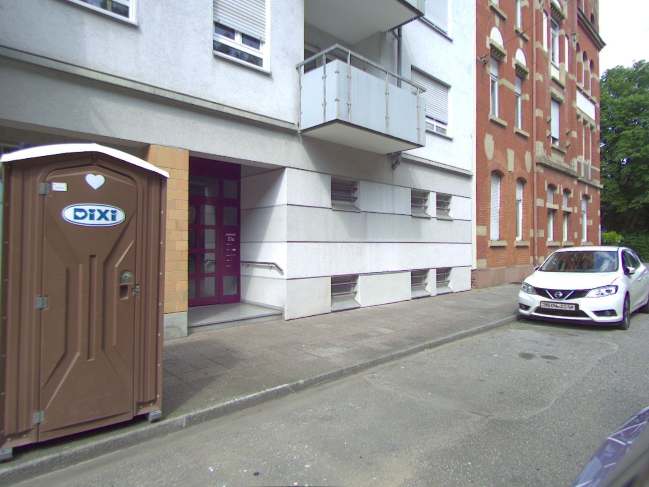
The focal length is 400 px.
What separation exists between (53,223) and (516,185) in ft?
51.0

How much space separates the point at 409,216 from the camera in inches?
413

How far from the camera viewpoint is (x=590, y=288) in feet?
25.1

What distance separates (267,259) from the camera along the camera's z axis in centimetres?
801

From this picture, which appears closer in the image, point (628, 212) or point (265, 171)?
point (265, 171)

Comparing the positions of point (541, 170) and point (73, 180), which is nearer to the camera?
point (73, 180)

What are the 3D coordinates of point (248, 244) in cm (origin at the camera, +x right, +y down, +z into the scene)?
(-163, 2, 848)

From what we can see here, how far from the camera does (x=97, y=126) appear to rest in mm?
5215

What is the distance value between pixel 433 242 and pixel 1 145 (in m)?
9.68

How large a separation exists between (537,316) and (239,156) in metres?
6.48

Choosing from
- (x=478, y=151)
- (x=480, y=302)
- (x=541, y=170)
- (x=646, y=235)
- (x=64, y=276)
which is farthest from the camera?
(x=646, y=235)

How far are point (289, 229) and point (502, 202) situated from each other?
10.1m

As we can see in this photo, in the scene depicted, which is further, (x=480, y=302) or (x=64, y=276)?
(x=480, y=302)

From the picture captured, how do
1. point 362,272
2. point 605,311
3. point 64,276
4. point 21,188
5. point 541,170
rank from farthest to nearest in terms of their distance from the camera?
point 541,170 > point 362,272 > point 605,311 > point 64,276 > point 21,188

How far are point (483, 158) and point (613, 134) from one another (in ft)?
102

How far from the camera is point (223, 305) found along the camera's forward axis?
8249 mm

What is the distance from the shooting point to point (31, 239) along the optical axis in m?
2.72

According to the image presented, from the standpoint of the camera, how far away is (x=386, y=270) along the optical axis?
32.0 feet

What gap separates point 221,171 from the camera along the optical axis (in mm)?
8314

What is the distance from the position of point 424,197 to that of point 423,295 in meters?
2.55

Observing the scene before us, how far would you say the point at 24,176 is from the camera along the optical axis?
2.68 meters

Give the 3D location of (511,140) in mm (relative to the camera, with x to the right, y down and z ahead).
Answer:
(6719, -3584, 15020)

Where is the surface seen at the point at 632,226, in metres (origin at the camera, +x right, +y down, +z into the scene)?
(29.06, -1.54, 40.23)
